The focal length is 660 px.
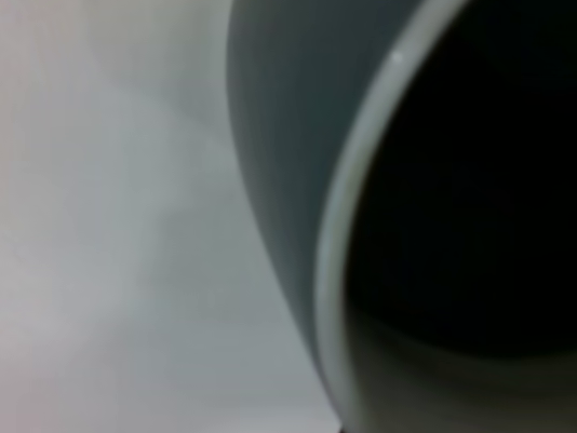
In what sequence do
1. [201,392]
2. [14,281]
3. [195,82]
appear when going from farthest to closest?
[201,392], [14,281], [195,82]

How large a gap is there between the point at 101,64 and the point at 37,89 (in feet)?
0.051

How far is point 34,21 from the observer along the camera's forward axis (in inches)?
5.67

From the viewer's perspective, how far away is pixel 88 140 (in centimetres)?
15.7

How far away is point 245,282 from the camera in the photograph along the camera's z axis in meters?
0.178

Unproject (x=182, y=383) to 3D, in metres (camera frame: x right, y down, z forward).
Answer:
(-0.031, 0.049, 0.193)

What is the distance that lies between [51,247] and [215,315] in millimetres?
46

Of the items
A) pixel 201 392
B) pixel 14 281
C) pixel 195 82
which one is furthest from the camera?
pixel 201 392

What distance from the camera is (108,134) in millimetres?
156

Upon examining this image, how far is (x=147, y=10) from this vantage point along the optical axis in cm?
14.4

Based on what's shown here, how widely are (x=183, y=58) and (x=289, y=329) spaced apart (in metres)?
0.081

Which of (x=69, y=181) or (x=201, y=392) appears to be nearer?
(x=69, y=181)

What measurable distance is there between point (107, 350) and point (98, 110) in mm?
70

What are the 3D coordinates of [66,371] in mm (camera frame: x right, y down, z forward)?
(-63, 44, 188)

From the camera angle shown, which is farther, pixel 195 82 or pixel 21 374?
pixel 21 374

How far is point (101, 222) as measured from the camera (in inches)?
6.56

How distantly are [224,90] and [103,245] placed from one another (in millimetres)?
52

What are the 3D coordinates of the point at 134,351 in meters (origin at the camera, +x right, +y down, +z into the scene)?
(-0.043, 0.038, 0.186)

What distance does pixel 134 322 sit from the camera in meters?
0.181

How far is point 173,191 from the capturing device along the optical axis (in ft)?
0.539

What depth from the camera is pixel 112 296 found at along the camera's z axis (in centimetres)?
17.7

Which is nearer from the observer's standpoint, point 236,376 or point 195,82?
point 195,82
